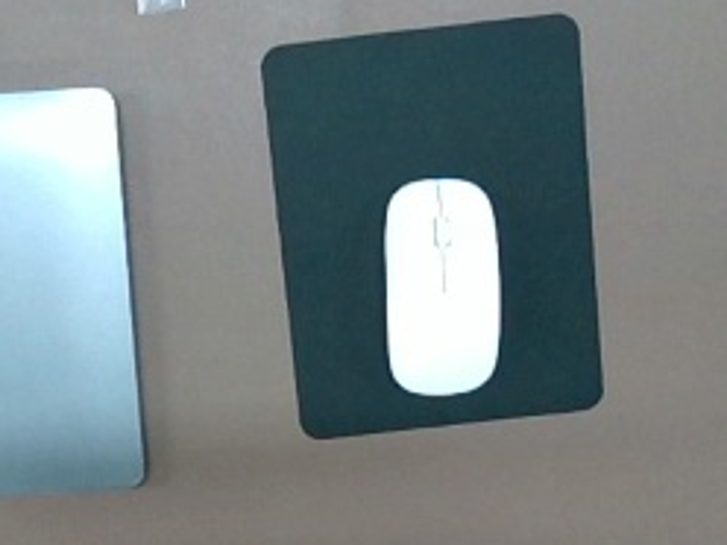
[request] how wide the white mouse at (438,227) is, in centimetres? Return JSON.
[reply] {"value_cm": 5.8}
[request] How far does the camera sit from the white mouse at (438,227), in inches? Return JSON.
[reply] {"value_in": 23.2}
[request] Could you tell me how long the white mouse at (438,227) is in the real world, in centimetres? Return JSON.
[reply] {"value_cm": 11.2}
